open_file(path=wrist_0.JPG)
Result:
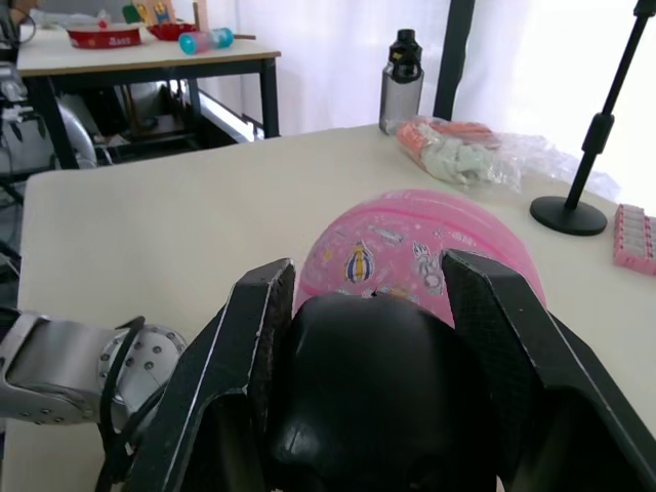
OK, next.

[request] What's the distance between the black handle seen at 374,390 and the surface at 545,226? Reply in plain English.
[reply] 57.9 centimetres
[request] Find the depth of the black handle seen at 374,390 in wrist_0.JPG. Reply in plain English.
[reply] The depth is 6.4 centimetres.
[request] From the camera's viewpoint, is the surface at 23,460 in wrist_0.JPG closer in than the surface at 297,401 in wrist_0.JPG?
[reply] no
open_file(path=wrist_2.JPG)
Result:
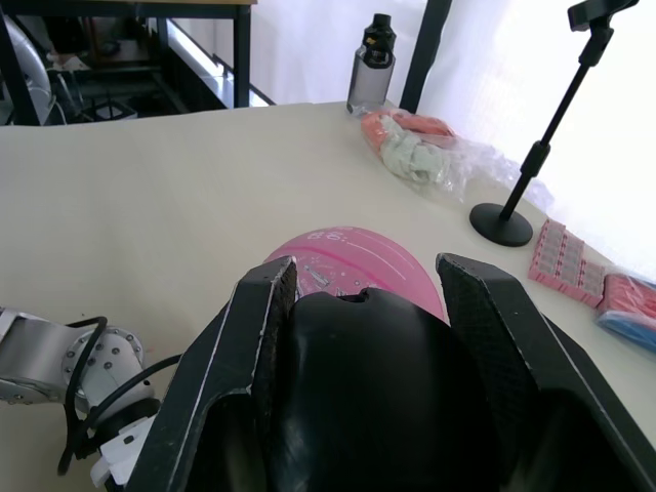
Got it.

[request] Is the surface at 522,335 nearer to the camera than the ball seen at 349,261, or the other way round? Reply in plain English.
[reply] Closer: the surface at 522,335
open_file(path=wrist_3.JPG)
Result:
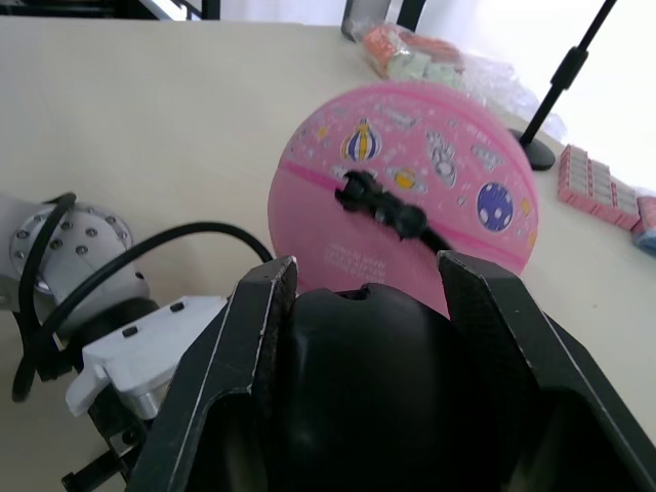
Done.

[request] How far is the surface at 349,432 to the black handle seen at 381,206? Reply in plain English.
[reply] I'd say 12.8 centimetres.
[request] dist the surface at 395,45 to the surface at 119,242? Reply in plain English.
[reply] Best guess: 56.5 centimetres.
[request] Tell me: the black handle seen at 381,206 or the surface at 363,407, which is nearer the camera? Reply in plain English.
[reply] The surface at 363,407, it seems.
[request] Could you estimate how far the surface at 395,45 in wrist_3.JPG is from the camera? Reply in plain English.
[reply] The camera is 63.4 centimetres from the surface at 395,45 in wrist_3.JPG.
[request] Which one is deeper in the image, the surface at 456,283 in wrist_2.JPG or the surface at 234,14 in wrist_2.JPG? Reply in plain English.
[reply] The surface at 234,14 in wrist_2.JPG is the more distant one.
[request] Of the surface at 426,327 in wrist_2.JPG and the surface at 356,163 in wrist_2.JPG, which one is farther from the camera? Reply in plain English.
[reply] The surface at 356,163 in wrist_2.JPG sits farther back.
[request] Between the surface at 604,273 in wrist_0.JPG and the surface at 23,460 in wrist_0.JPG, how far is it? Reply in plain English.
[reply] About 59.3 centimetres.
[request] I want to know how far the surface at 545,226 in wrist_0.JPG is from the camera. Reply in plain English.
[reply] Its depth is about 55.9 centimetres.
